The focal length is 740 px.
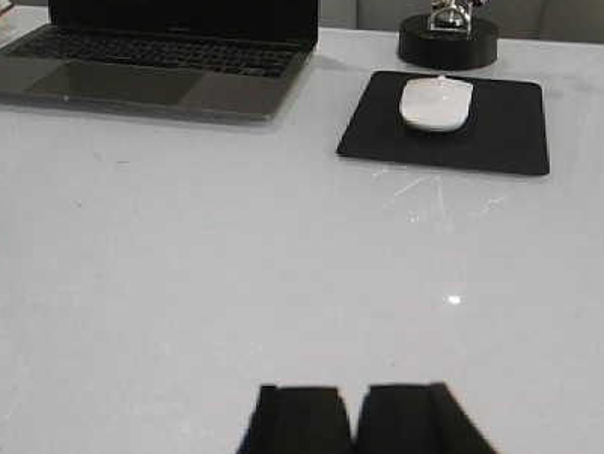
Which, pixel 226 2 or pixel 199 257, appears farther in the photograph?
pixel 226 2

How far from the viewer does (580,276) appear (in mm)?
434

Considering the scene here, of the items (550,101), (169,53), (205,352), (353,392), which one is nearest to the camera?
(353,392)

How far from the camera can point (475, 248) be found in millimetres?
461

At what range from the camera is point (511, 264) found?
1.463ft

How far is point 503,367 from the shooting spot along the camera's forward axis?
36.6 centimetres

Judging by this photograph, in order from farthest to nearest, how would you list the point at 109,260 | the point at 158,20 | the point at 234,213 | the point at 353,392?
1. the point at 158,20
2. the point at 234,213
3. the point at 109,260
4. the point at 353,392

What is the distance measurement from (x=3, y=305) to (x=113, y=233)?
0.087 m

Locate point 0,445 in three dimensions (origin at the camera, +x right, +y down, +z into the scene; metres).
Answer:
(-0.129, 0.094, 0.326)

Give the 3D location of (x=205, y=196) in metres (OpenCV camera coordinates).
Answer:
(-0.067, -0.021, 0.520)

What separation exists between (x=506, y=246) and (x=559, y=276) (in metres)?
0.041

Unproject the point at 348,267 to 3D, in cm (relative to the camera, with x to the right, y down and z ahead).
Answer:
(2.8, 2.4, 44.3)

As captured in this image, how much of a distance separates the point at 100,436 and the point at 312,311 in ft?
0.423

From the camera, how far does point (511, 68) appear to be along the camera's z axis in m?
0.761

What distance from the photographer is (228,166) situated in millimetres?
560

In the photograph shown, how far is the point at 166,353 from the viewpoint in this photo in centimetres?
37.7

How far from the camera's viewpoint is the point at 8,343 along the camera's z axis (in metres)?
0.385

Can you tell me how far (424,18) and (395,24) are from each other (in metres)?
0.236

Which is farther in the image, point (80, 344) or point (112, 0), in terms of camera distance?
point (112, 0)

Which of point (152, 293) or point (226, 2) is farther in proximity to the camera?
point (226, 2)

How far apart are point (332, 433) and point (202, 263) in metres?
0.355

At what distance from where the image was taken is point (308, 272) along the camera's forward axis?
0.439 m

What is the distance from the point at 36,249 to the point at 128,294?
7.9 cm
